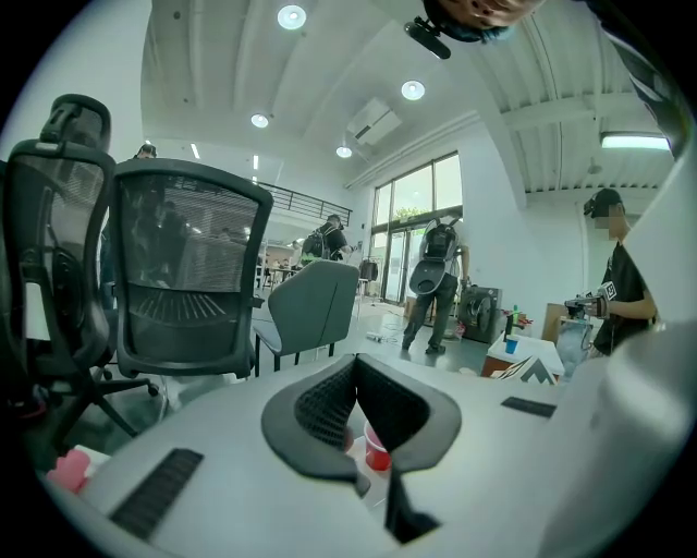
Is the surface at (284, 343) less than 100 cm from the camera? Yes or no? yes
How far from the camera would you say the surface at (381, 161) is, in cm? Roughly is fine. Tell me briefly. Seen from the camera, the surface at (381, 161) lies at a depth of 455 cm.
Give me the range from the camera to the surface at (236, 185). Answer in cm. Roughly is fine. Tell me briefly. Relative to the camera, the surface at (236, 185) sits at a depth of 33 cm.
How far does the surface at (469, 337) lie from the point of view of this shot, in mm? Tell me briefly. Measured from the camera, the surface at (469, 337) is 2305 mm away.
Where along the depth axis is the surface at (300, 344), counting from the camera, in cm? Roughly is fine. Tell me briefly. In camera coordinates, the surface at (300, 344) has a depth of 64 cm.
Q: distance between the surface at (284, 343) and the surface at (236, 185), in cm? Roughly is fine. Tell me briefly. The surface at (284, 343) and the surface at (236, 185) sit about 55 cm from each other.
